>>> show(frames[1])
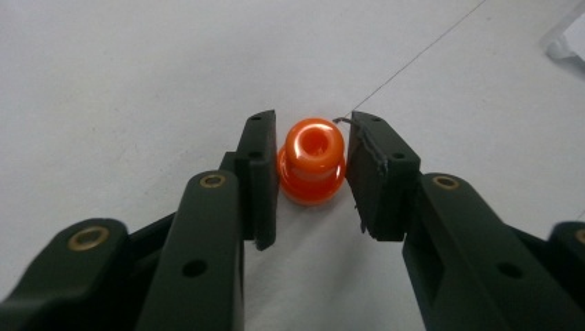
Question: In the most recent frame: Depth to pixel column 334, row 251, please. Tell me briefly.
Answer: Looks like 0.113 m.

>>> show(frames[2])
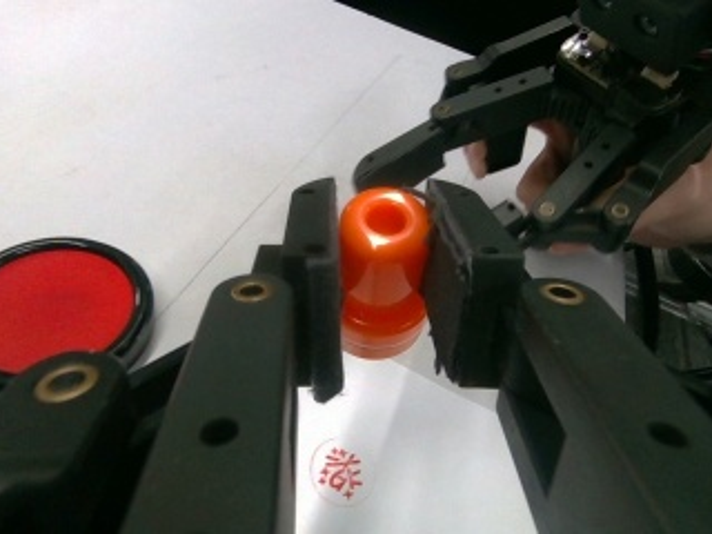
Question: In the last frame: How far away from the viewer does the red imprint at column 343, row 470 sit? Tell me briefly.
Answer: Looks like 0.172 m.

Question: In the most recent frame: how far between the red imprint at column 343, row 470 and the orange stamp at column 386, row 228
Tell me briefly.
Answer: Around 0.113 m, point to point.

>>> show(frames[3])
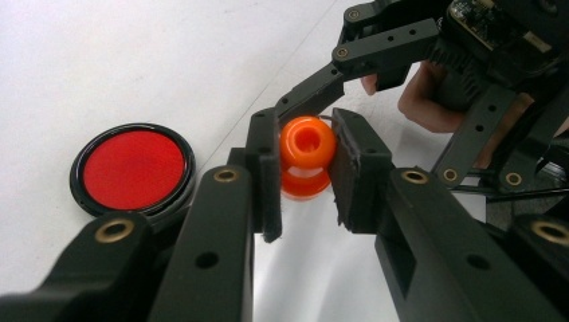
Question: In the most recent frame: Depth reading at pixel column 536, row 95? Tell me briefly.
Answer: It's about 0.127 m away.

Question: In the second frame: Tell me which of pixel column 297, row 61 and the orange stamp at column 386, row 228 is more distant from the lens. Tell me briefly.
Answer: The farther one is pixel column 297, row 61.

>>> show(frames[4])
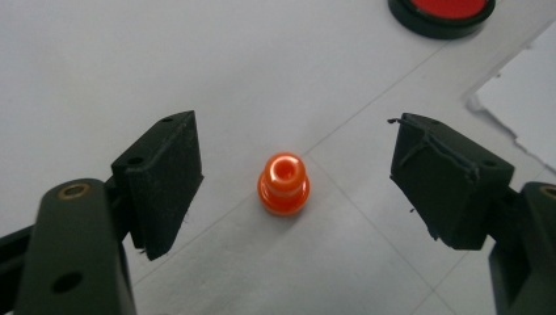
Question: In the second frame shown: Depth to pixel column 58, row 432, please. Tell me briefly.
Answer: It's about 0.049 m away.

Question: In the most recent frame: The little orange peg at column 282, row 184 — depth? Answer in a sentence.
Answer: The little orange peg at column 282, row 184 sits about 0.121 m away.

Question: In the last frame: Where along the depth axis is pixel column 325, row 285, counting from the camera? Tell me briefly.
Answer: Approximately 0.136 m.

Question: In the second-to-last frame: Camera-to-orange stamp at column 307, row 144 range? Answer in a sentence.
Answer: The orange stamp at column 307, row 144 sits about 0.108 m away.

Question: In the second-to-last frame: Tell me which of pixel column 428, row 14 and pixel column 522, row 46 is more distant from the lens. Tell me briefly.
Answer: Probably pixel column 428, row 14.

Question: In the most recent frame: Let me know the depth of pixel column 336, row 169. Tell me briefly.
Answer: Around 0.158 m.

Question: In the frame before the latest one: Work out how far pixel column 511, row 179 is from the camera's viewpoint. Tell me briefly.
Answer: Roughly 0.119 m from the viewpoint.

